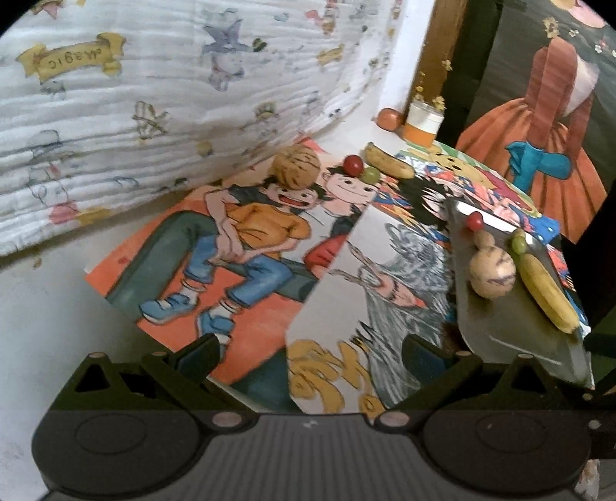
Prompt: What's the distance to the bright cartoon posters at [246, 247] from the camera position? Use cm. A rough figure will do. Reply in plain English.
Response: Seen from the camera, the bright cartoon posters at [246, 247] lies at a depth of 24 cm.

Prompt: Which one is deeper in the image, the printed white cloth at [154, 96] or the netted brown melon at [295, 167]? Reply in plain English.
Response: As for the netted brown melon at [295, 167] and the printed white cloth at [154, 96], the farther away is the netted brown melon.

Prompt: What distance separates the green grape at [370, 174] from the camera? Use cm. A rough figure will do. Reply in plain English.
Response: The camera is separated from the green grape at [370, 174] by 37 cm.

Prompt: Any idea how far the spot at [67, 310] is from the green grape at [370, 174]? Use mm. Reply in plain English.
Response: The actual distance between the spot at [67, 310] and the green grape at [370, 174] is close to 375 mm.

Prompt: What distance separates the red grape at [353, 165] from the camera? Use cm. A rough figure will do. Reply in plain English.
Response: From the viewpoint of this photo, the red grape at [353, 165] is 37 cm away.

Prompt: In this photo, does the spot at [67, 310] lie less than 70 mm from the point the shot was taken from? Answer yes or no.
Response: no

